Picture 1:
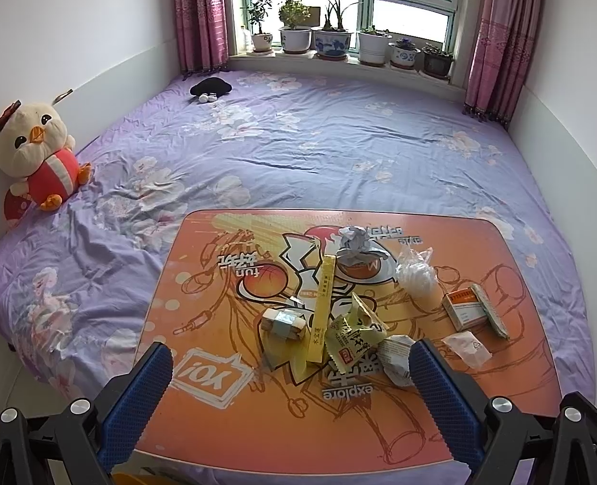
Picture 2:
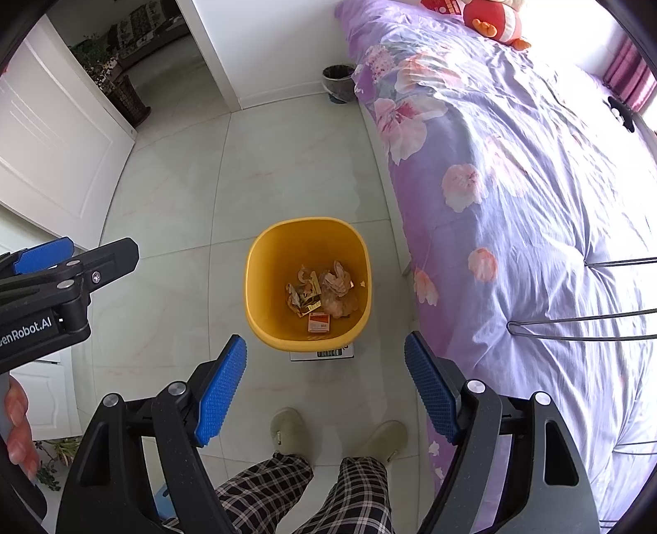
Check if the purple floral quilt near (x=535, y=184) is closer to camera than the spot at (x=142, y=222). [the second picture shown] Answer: Yes.
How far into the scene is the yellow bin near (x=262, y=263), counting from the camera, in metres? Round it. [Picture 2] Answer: 0.48 m.
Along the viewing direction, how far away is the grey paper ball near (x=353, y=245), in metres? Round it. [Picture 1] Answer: 0.38 m.
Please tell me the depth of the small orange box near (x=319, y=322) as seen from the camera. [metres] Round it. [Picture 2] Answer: 0.59 m.
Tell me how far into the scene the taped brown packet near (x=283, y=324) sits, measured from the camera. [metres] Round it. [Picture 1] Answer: 0.31 m.
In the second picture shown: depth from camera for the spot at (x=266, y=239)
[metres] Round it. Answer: 0.45 m.
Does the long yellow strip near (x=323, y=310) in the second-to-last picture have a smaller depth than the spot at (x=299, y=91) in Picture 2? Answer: Yes.
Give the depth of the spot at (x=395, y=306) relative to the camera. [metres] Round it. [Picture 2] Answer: 0.76 m.
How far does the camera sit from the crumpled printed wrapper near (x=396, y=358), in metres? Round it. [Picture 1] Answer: 0.28 m.
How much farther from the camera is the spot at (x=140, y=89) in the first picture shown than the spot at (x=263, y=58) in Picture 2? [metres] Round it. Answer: 0.53 m.
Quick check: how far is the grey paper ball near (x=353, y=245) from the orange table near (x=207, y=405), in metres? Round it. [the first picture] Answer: 0.26 m.
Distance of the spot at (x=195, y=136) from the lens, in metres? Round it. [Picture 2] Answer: 1.09 m.
